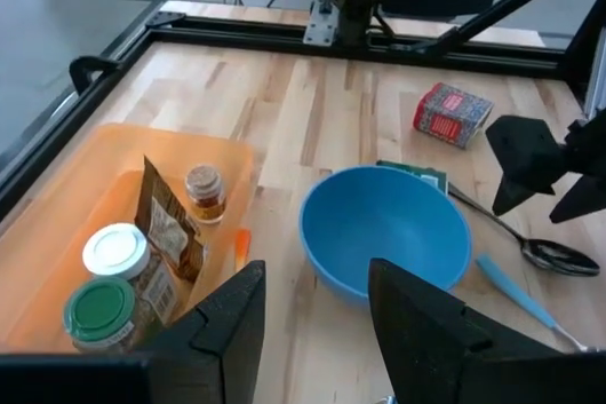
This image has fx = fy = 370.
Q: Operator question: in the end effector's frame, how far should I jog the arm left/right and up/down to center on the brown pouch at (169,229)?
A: 10.9 cm to the left; 6.9 cm down.
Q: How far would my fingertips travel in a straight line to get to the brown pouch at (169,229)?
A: 23.5 cm.
